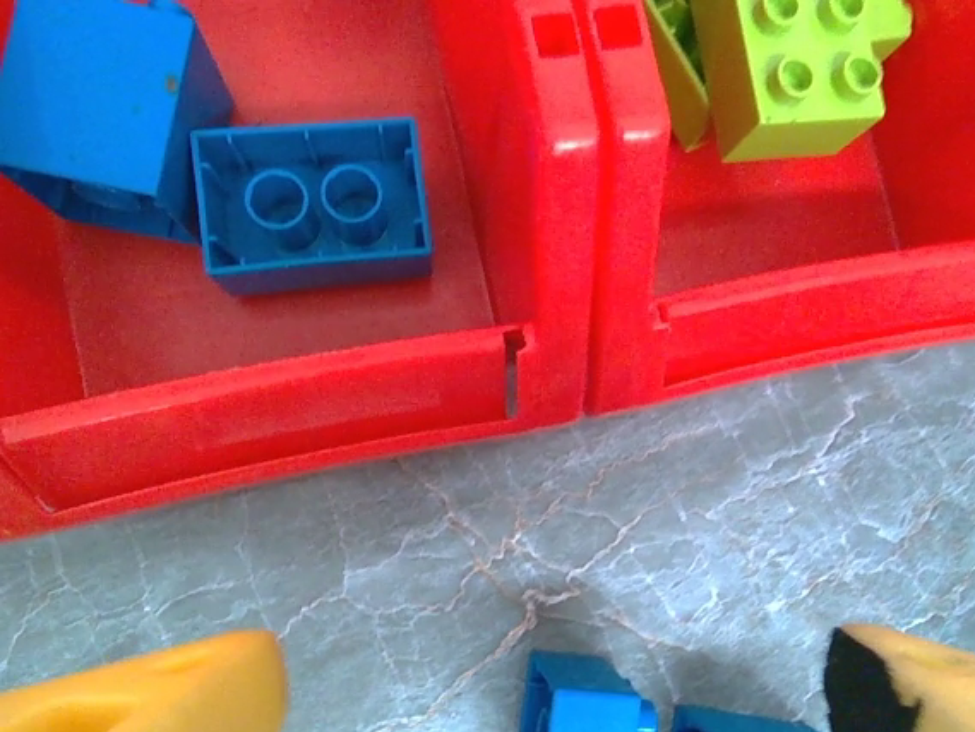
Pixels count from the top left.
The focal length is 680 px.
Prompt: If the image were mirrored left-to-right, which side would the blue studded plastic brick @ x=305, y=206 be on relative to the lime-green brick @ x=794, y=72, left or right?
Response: right

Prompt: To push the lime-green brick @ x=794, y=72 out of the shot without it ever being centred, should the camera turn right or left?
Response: left

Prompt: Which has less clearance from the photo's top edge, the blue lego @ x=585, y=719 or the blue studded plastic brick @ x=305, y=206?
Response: the blue studded plastic brick

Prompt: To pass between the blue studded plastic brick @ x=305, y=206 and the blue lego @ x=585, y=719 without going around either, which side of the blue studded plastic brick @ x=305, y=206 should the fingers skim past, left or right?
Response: right

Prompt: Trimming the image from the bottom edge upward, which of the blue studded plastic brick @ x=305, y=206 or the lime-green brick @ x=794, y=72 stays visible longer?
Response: the lime-green brick

